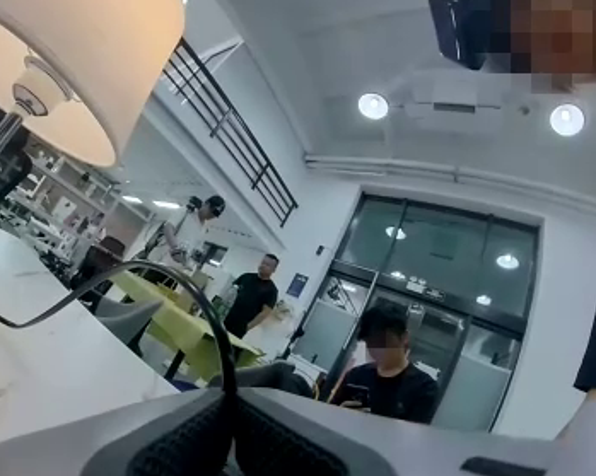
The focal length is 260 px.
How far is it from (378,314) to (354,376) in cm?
32.8

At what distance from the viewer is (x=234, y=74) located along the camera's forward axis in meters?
3.845

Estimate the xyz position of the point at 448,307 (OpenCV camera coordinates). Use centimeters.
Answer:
(245.9, 105.7, 401.7)

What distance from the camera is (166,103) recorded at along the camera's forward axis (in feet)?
9.027

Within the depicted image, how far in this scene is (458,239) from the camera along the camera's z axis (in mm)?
4532

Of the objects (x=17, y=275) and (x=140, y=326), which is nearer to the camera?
(x=17, y=275)

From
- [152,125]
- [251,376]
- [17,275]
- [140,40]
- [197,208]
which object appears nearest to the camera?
[140,40]

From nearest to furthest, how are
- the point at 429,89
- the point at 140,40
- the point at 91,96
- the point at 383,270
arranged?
the point at 91,96 < the point at 140,40 < the point at 429,89 < the point at 383,270

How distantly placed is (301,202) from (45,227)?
4.813 meters

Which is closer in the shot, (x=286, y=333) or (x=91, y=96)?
(x=91, y=96)

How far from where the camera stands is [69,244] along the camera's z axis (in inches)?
91.67

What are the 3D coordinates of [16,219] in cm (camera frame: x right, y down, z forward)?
(-311.4, -32.0, 183.7)

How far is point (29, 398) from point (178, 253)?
6.357 ft

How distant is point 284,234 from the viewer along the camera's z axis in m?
5.562

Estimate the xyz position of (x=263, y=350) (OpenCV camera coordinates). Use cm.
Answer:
(-53.7, 196.9, 424.0)

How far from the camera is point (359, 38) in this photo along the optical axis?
356.1 centimetres

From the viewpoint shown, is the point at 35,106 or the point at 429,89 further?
the point at 429,89

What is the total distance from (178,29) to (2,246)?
53.5cm

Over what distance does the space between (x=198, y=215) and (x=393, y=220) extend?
410.0cm

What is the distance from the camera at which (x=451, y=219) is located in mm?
4778

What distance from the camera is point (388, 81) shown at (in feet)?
13.190

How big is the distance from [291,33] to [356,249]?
3980mm

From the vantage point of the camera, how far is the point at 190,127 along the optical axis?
3123 millimetres
